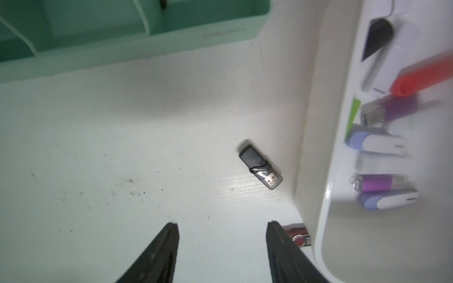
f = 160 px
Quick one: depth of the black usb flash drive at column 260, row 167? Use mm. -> ~164 millimetres.
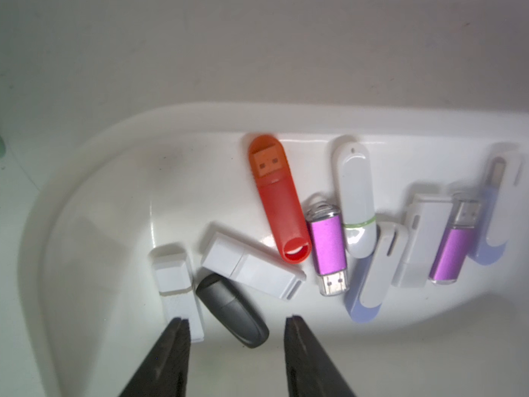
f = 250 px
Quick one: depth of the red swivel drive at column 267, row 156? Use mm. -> ~115 millimetres.
